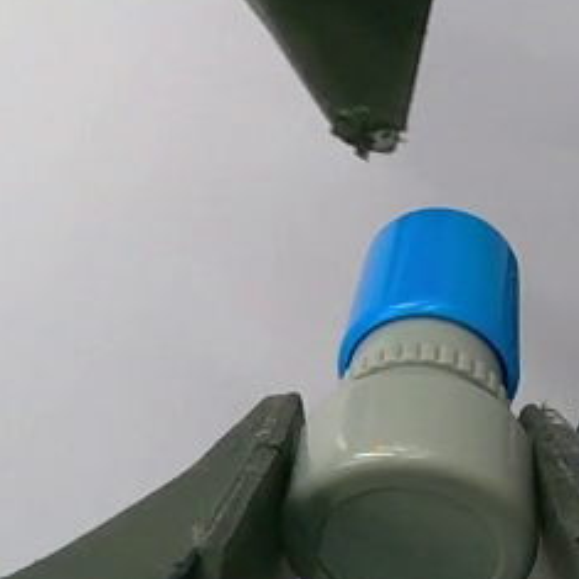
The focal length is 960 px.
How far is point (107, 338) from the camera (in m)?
0.626
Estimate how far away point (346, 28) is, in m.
0.224
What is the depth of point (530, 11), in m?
0.853
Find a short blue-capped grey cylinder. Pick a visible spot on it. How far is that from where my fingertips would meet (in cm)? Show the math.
Where the fingertips would meet: pixel (419, 434), depth ≈ 14.9 cm
Short blue-capped grey cylinder: pixel (410, 498), depth ≈ 11.4 cm
Ahead = object depth - fingertip depth = 11.4 - 14.9 = -3.5 cm
Right of the fingertips ≈ -0.1 cm
Down from the fingertips ≈ 0.3 cm
Straight-line distance = √(ahead² + right² + down²) = √((-3.5)² + (-0.1)² + 0.3²) = 3.5 cm
